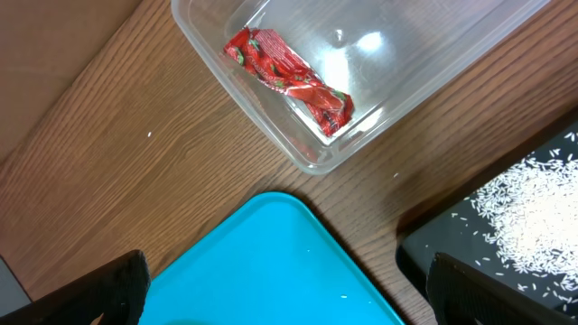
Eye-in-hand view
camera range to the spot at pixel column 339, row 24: 29.6 centimeters.
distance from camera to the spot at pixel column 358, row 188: 31.8 centimeters.
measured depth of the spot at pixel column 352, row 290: 33.3 centimeters.
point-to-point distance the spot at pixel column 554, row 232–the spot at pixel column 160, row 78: 45.1 centimeters.
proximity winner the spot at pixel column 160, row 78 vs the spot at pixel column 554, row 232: The spot at pixel column 554, row 232.
